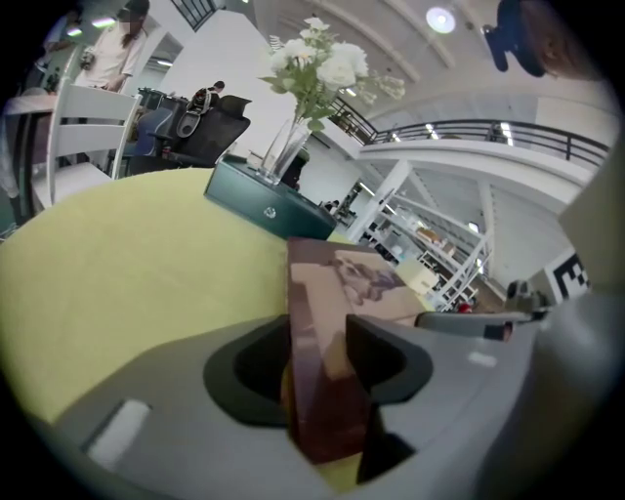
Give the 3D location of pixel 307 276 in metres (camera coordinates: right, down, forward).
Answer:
(-0.007, 0.031, 0.136)

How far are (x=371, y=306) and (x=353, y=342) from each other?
0.058 metres

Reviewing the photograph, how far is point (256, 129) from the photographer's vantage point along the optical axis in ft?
7.952

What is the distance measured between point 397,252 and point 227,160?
91.18 inches

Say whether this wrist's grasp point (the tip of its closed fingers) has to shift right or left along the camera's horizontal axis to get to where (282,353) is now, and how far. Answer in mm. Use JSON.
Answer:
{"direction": "left", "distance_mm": 28}

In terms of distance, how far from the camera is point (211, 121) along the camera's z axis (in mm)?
792

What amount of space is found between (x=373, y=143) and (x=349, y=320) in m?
5.918

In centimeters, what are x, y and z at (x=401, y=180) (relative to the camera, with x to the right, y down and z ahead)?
(179.7, -131.6, 264.4)

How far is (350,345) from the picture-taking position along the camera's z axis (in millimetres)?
90

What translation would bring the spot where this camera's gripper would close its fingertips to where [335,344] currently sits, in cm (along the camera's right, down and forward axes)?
(0.7, 2.1, -1.4)

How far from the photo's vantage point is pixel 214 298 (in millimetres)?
107

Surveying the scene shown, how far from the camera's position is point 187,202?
17.7cm

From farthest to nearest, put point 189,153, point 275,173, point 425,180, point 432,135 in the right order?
point 425,180 > point 432,135 > point 189,153 > point 275,173

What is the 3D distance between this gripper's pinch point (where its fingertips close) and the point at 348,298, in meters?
0.028

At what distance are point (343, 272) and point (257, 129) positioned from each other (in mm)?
3490

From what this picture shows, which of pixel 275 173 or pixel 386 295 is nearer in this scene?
pixel 386 295

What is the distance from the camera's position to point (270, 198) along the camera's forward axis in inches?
9.22

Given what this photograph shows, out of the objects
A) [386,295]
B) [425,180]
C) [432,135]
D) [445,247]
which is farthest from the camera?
[425,180]

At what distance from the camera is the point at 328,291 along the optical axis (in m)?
0.128

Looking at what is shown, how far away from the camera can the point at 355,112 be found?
378.3 centimetres

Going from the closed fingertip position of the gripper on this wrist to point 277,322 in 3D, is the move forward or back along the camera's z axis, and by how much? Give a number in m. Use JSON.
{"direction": "back", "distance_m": 0.027}

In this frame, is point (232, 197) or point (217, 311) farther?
point (232, 197)

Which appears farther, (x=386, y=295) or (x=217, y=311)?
(x=386, y=295)

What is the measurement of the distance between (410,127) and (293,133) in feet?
15.594

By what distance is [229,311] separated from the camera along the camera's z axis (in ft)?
0.350

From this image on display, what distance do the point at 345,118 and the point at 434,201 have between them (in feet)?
12.644

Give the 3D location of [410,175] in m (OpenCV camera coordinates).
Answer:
(2.362, -1.691, 3.062)
